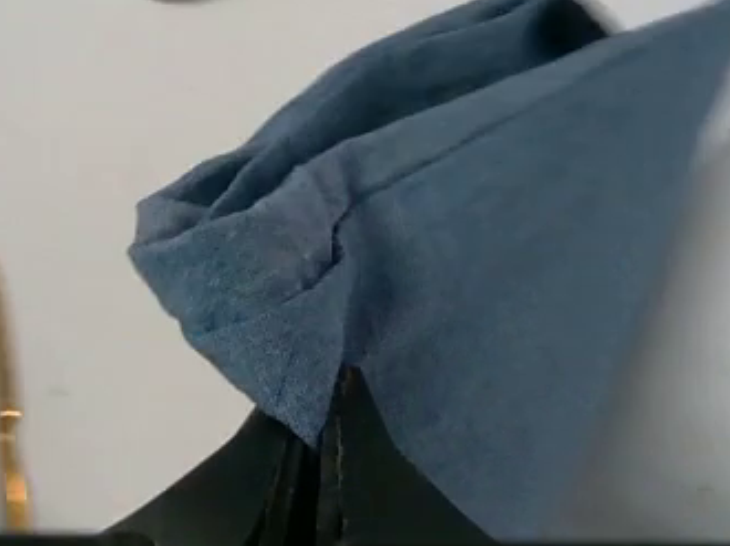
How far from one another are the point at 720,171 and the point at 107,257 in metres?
0.33

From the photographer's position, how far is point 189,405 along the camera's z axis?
1.444ft

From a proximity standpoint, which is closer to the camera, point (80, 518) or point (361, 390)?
point (361, 390)

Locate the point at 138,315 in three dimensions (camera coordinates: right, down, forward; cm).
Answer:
(-12.3, 2.3, 47.1)

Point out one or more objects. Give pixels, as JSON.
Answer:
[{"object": "cloth", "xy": [472, 257]}]

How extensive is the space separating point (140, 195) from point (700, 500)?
0.33m

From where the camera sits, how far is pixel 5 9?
590 millimetres

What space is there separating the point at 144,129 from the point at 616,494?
321mm

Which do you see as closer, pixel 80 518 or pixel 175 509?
pixel 175 509

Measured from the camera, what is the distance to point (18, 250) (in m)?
0.54

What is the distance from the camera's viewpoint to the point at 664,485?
30.7cm

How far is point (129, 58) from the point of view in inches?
19.94

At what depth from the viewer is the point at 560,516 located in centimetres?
32.6

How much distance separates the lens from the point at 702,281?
310 mm

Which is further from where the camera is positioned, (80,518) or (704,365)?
(80,518)

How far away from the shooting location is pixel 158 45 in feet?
1.62

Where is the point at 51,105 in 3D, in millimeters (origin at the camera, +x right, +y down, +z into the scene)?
(-196, -105, 543)
